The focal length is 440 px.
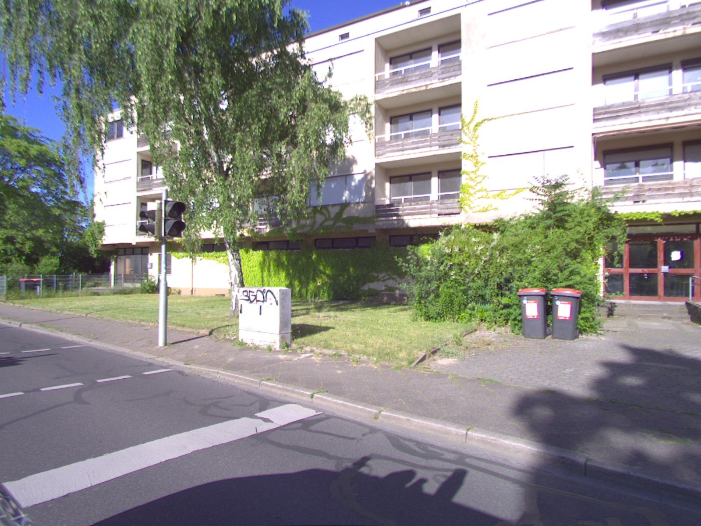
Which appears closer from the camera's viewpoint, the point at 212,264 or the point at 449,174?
the point at 449,174

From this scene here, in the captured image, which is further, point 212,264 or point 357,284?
point 212,264

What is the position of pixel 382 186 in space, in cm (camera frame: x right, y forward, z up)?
(148, 2048, 350)

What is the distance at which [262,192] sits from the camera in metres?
11.5

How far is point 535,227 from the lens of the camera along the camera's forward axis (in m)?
12.4

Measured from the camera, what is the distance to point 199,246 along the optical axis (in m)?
13.1

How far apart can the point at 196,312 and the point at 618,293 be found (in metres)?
12.3

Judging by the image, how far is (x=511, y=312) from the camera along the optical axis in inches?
423

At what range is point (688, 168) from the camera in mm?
15632

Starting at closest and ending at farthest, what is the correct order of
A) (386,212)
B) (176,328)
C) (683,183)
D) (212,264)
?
(176,328) < (683,183) < (386,212) < (212,264)

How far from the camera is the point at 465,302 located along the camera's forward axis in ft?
37.5

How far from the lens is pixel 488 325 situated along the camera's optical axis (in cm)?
1103

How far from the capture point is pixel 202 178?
1112cm

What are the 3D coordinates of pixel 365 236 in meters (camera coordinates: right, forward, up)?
(0.68, 21.20, 1.23)

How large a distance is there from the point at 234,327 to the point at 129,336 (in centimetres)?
255

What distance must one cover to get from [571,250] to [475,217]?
7041mm

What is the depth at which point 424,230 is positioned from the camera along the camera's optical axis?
19811 millimetres

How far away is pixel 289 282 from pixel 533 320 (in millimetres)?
15311

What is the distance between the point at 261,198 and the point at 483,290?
618 centimetres

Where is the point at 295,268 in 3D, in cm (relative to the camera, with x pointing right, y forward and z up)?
(-295, 2296, -25)

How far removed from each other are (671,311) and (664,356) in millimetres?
7538

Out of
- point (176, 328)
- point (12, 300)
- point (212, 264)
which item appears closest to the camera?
point (176, 328)

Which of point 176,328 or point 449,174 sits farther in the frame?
point 449,174
